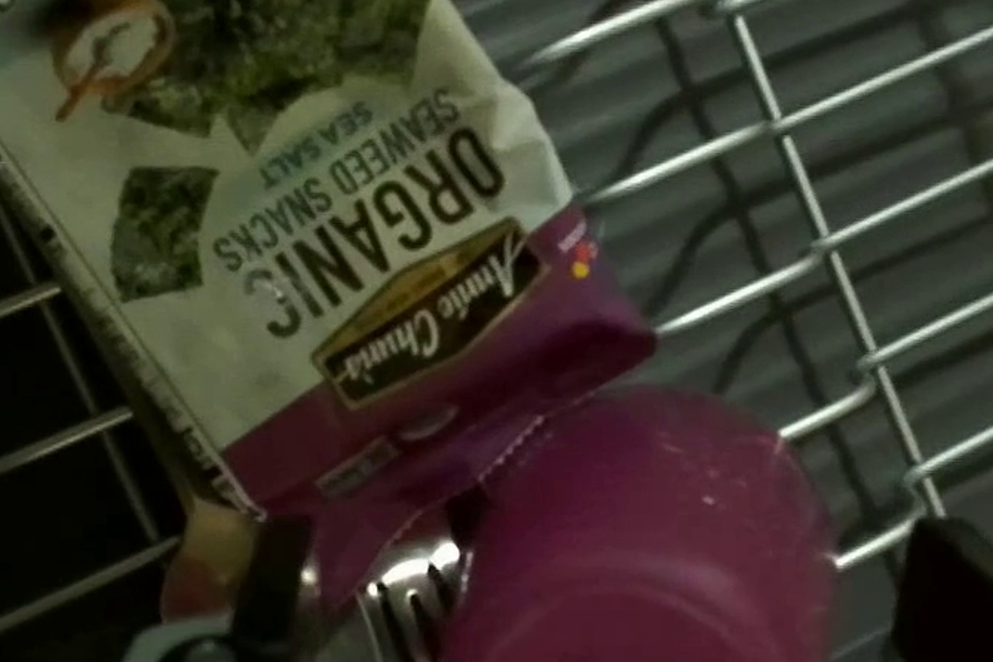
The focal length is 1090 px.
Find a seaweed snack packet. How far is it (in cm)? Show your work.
Location: (256, 137)
Endpoints: (85, 302), (465, 25)
Span in pixels = √((465 - 85)² + (302 - 25)²) = 470 px
Real span ≈ 8.4 cm
Distance from the camera = focal length × real span / span in pixels = 1090 × 8.4 / 470 = 19.5 cm
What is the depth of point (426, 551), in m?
0.231
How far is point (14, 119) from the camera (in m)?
0.191
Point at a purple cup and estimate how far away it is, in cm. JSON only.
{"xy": [633, 659], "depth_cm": 16.0}
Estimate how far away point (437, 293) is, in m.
0.200
